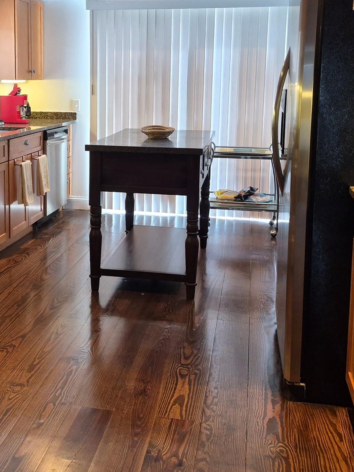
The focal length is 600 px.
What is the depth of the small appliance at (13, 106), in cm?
584.3
